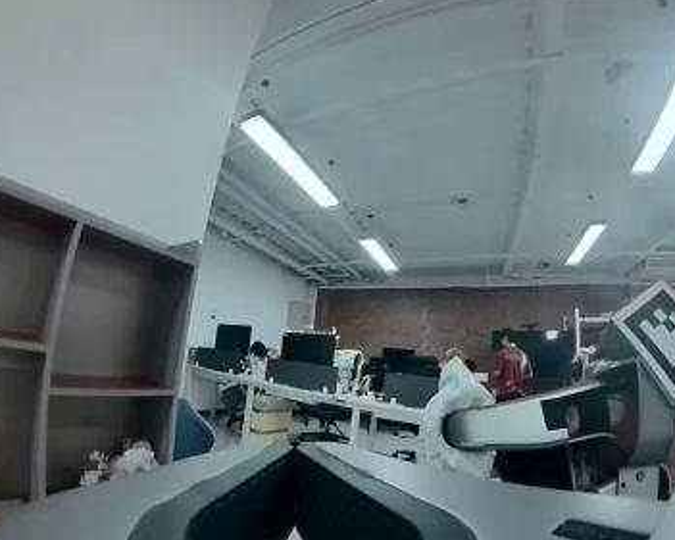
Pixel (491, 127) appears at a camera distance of 2.14 meters.
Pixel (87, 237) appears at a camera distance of 0.43 meters.
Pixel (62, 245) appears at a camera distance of 0.38 meters.
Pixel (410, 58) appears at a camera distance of 1.66 meters.
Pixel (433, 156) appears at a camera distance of 2.58 meters.
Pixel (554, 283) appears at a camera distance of 4.35 meters.
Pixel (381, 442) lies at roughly 3.32 meters from the camera.
